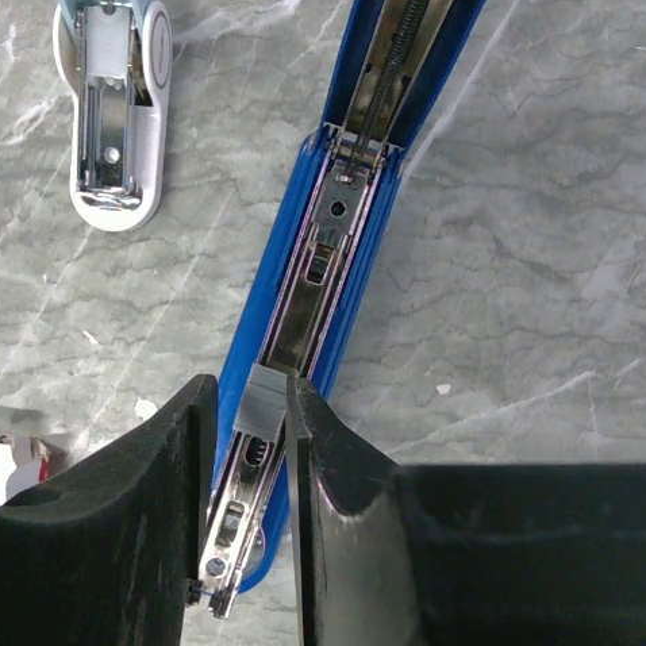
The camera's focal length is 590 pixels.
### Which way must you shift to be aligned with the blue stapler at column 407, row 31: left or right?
right

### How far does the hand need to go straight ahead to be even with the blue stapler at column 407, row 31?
1.5 inches

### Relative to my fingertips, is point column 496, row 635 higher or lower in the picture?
lower

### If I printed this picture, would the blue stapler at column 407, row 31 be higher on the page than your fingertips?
yes

